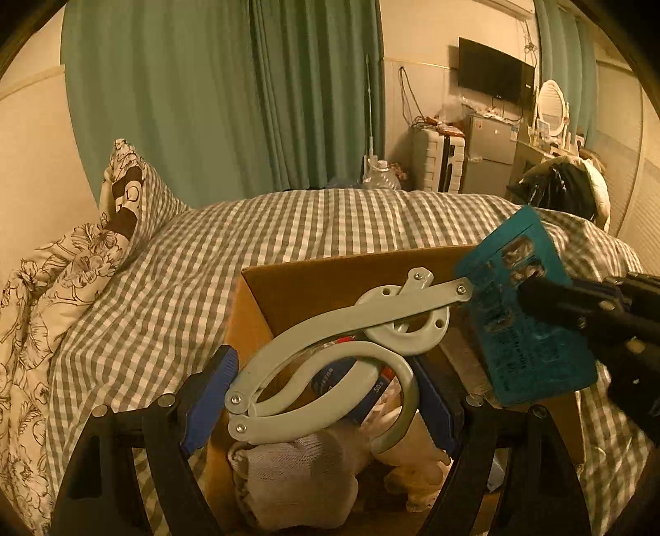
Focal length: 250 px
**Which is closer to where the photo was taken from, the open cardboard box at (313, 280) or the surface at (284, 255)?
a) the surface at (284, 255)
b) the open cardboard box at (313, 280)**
b

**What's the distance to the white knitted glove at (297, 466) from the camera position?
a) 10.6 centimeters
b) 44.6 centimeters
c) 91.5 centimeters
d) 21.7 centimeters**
a

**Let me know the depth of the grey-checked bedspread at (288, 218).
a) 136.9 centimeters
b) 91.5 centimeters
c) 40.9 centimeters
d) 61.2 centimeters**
c

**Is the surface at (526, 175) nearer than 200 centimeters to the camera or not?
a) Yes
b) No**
a

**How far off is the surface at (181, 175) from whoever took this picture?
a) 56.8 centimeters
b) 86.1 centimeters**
b

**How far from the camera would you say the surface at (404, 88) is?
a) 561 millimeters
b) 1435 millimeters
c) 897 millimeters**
b

